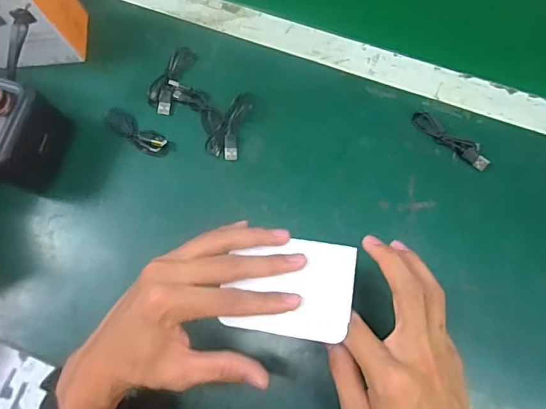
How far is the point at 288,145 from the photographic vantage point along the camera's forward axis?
51.9cm

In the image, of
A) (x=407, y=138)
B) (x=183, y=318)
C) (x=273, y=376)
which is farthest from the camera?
(x=407, y=138)

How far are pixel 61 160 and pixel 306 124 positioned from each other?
10.21 inches

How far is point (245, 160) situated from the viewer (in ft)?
1.707

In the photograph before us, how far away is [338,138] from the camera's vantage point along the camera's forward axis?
0.517 meters

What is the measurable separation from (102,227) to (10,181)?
11.1 centimetres

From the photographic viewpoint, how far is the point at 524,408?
0.434m

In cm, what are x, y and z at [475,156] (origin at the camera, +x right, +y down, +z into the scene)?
(20.6, -4.9, 49.4)

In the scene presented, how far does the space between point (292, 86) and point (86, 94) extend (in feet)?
0.733

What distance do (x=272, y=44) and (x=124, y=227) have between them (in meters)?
0.258

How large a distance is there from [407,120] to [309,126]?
0.104 metres

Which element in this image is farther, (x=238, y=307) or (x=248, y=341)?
(x=248, y=341)

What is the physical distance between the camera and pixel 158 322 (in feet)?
1.086

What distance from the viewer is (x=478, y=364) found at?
455 mm

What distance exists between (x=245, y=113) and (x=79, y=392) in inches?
12.02

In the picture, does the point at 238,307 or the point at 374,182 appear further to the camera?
the point at 374,182

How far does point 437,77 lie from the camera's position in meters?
0.525

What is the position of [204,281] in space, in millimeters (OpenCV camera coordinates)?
(-47, 53, 340)

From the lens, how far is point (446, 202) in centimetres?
49.2

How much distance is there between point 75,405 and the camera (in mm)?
357

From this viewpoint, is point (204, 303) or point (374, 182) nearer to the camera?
point (204, 303)

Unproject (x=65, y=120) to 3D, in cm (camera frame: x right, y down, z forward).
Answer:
(-21.8, -8.9, 52.7)

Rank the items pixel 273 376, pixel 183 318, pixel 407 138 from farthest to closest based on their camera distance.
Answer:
pixel 407 138 > pixel 273 376 > pixel 183 318
